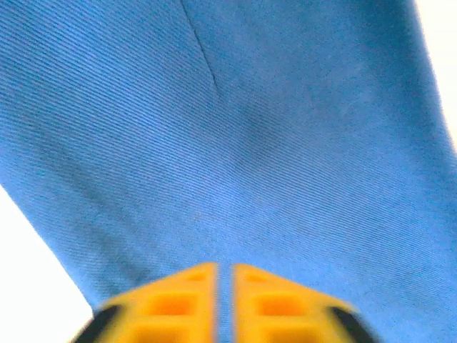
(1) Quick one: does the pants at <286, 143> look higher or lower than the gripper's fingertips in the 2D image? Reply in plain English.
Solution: In the 2D image, the pants at <286, 143> appears higher than the gripper's fingertips.
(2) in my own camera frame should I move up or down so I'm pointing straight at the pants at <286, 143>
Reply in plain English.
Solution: Nudge it up.
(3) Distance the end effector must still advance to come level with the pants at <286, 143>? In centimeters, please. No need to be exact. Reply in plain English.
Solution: 7 cm in the pointing direction.
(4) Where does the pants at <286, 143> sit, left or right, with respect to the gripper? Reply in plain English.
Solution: That's right.
